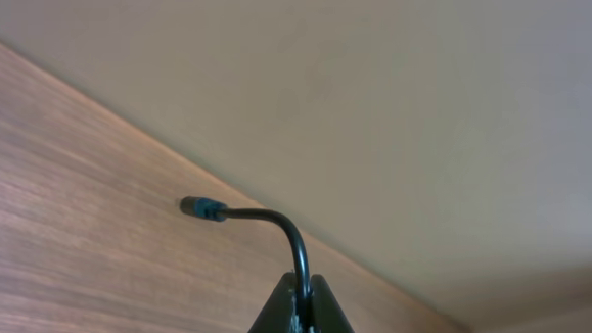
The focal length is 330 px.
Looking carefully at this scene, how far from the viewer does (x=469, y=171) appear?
543 mm

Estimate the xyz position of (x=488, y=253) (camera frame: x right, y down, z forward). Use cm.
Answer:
(42.9, 19.5, 71.8)

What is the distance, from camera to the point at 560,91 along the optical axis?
1.430ft

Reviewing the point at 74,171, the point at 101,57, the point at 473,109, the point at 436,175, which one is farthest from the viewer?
the point at 436,175

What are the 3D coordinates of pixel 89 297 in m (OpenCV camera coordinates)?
(-0.203, 0.130, 0.328)

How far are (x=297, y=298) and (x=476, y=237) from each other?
717mm

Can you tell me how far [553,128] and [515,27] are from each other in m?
0.192

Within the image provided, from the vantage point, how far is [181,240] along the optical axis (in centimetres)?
43.8

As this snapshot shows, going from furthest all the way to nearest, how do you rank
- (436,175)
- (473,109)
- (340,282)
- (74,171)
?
(340,282) > (436,175) > (473,109) > (74,171)

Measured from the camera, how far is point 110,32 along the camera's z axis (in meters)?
0.396

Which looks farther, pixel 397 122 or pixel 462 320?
pixel 462 320

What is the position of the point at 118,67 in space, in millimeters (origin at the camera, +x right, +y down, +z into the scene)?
(-225, -125, 427)

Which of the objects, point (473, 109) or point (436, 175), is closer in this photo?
point (473, 109)

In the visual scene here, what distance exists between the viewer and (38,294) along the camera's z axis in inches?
11.84

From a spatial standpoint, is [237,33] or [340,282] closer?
[237,33]

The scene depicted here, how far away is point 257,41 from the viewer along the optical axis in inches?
15.79

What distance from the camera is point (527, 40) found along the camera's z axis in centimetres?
39.1

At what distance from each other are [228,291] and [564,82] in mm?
530

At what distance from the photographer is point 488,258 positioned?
0.732 meters

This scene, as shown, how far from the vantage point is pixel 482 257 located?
2.391ft

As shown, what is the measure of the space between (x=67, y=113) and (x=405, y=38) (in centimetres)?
42.0

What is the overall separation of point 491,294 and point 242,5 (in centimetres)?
91.8

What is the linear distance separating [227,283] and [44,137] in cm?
28.1
